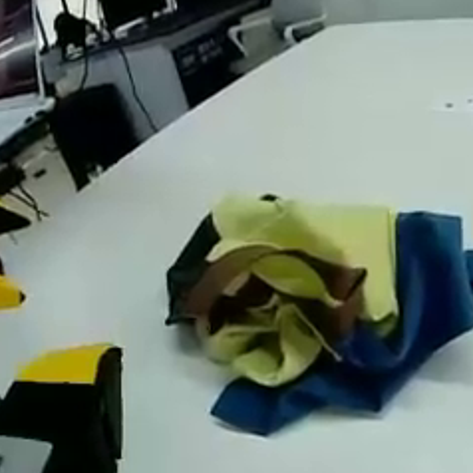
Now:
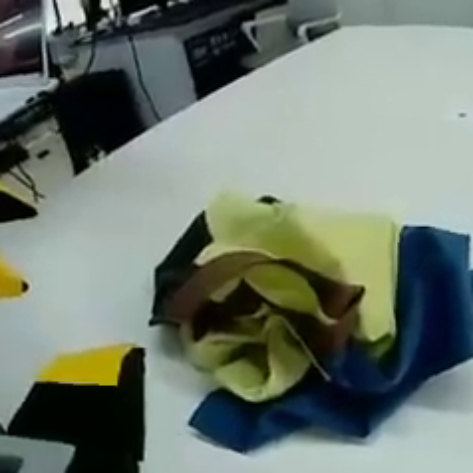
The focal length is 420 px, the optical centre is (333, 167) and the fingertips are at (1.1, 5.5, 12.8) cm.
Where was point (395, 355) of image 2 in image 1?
[399, 332]
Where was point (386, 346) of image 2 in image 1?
[391, 325]
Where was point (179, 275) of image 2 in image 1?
[191, 275]
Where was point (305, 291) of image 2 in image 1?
[311, 278]
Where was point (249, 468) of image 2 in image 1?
[270, 450]
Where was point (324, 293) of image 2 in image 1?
[330, 277]
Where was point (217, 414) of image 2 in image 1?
[238, 401]
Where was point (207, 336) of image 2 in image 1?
[223, 329]
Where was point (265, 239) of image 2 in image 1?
[270, 233]
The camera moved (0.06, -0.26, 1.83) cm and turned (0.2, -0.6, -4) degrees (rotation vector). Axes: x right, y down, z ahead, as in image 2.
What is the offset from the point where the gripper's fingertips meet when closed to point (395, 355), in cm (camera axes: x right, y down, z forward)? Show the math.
Match in image 1: (399, 332)
Lens distortion: too large to triangulate
Depth by eye ~ 21.1 cm
Right of the camera ~ 3.4 cm
Down from the camera ~ 10.2 cm
From the fingertips = (right, down, depth) - fingertips = (3.4, 10.2, 21.1) - (1.1, 5.5, 12.8) = (2.3, 4.7, 8.3) cm
Between the fingers? no
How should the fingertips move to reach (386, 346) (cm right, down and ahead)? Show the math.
Match in image 1: (391, 325)
Lens distortion: too large to triangulate
Depth by eye ~ 21.6 cm
Right of the camera ~ 2.9 cm
Down from the camera ~ 9.9 cm
From the fingertips = (right, down, depth) - fingertips = (2.9, 9.9, 21.6) - (1.1, 5.5, 12.8) = (1.8, 4.4, 8.8) cm
Between the fingers? no
